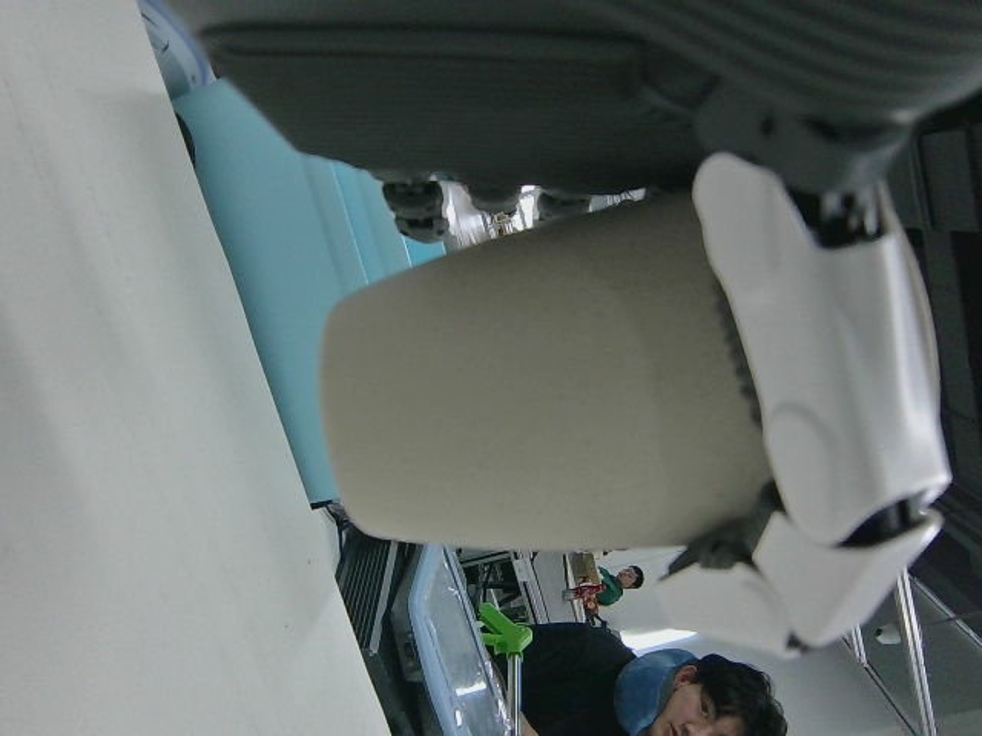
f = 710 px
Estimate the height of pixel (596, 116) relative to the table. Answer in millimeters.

About 216 millimeters.

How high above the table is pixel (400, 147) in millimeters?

About 191 millimeters.

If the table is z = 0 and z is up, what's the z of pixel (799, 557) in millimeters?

About 227 millimeters.

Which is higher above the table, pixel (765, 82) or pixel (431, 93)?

Pixel (765, 82).

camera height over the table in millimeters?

About 204 millimeters.

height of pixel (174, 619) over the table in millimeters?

About 0 millimeters.

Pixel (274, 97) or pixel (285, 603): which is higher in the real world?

Pixel (274, 97).

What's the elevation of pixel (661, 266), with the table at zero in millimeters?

About 223 millimeters.

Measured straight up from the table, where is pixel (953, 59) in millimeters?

About 241 millimeters.

